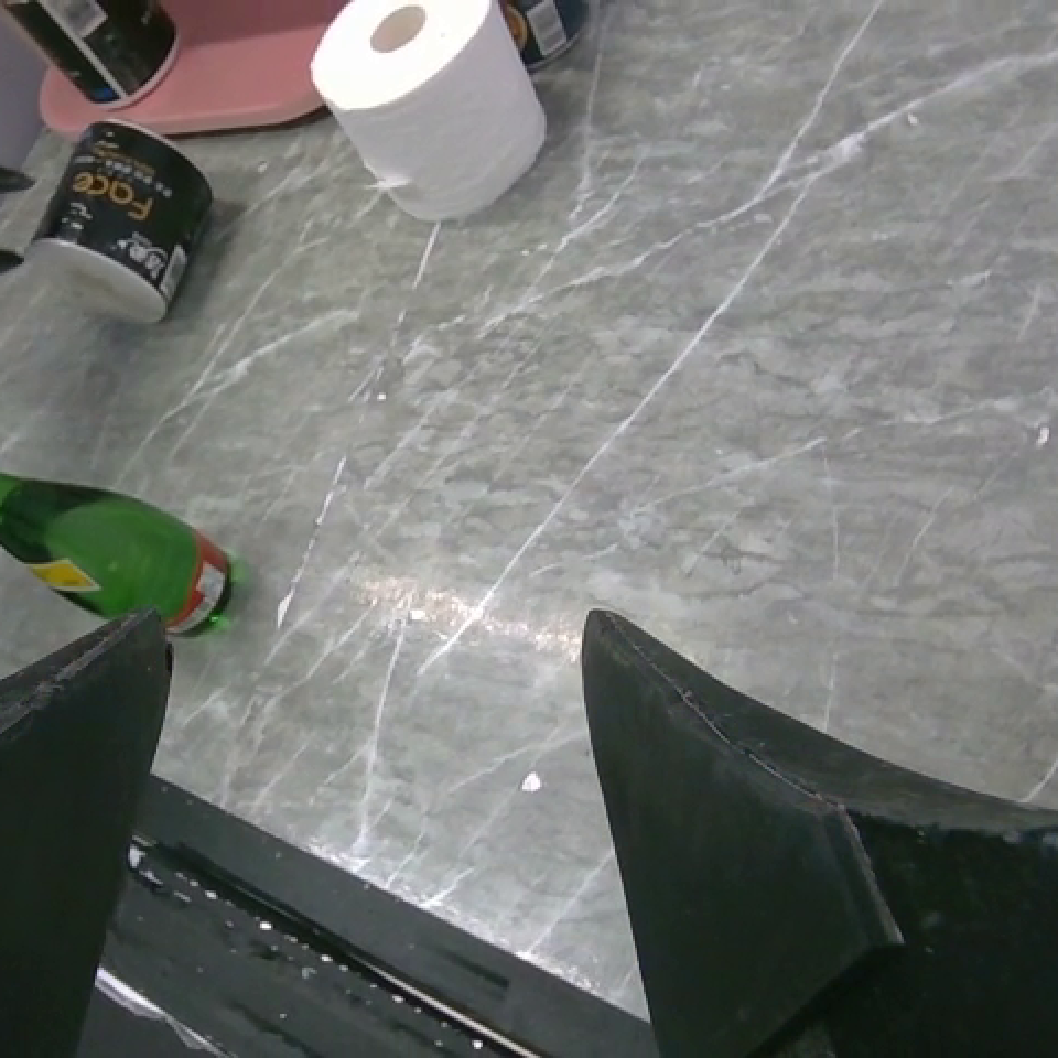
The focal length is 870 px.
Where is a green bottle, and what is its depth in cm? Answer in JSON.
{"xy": [117, 556], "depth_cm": 44.7}
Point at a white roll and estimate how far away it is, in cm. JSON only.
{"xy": [422, 78], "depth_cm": 46.4}
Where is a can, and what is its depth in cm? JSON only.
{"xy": [117, 232], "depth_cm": 58.3}
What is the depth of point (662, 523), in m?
0.42
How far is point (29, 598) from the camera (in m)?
0.61
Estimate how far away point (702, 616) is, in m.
0.40
